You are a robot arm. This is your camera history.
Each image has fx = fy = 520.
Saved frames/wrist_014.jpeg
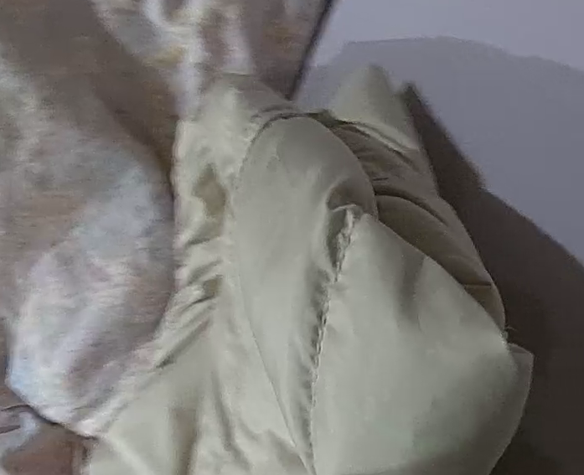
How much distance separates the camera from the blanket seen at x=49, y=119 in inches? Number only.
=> 10.5
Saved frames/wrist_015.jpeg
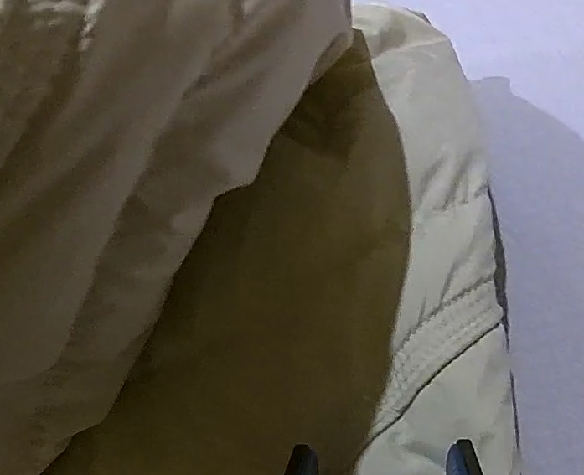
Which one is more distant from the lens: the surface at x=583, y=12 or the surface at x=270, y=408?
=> surface at x=583, y=12
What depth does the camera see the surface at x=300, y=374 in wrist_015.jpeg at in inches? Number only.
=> 5.1
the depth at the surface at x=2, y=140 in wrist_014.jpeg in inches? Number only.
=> 10.4
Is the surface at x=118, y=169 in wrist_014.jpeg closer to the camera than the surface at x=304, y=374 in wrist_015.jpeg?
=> no
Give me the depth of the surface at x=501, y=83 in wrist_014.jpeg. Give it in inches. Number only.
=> 7.0
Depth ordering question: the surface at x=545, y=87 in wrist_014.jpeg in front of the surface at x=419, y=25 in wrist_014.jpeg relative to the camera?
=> yes
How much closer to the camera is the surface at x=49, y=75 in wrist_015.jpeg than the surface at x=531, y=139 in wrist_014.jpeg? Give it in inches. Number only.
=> 2.9
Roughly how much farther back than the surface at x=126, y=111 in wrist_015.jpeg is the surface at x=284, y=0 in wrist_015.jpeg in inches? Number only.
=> 0.8
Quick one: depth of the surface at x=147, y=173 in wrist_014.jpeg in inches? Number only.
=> 11.9
